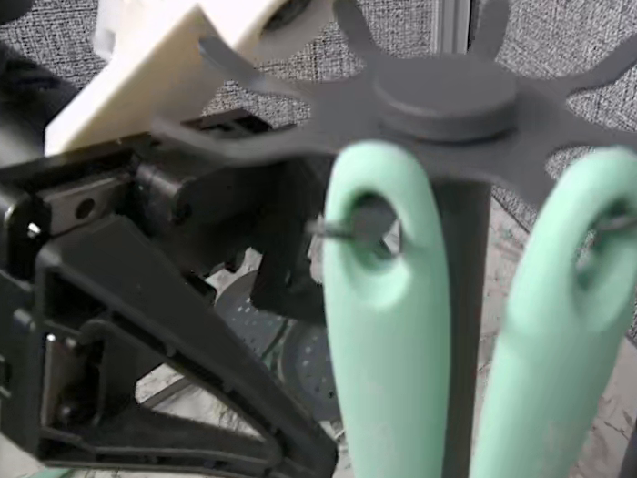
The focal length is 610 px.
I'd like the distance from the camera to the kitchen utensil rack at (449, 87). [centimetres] 11.1
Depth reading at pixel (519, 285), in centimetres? 9.0
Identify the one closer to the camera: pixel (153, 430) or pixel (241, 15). pixel (241, 15)
